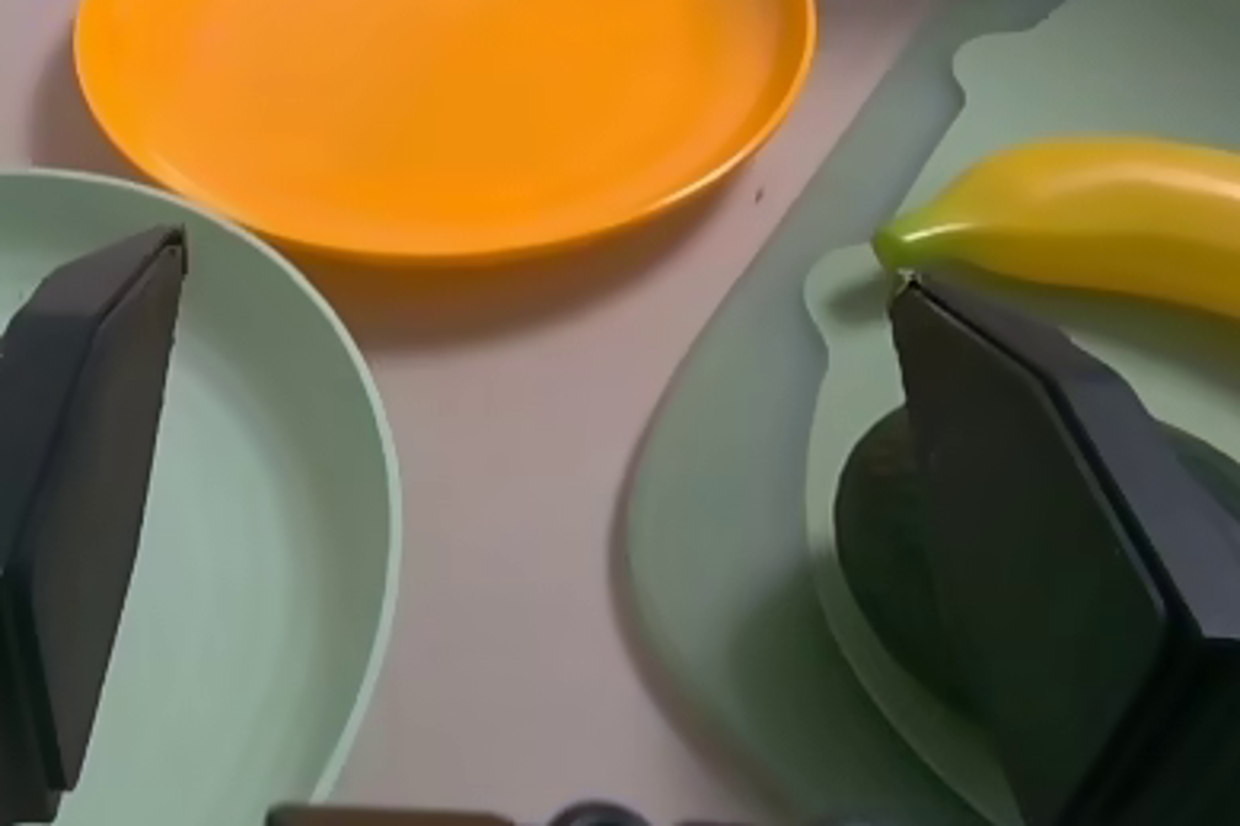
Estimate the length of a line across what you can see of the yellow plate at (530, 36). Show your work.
Physical size ~ 20.0 cm
Endpoints: (78, 36), (814, 36)
Size in pixels = 814 - 78 = 736 px
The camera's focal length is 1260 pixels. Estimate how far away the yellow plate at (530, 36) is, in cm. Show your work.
Depth = focal length * physical size / size in pixels = 1260 * 20.0 / 736 = 34.2 cm
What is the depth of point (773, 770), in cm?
21.7
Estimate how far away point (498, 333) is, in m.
0.29
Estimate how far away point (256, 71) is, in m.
0.36
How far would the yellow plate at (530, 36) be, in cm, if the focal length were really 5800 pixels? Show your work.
Depth = focal length * physical size / size in pixels = 5800 * 20.0 / 736 = 157.6 cm
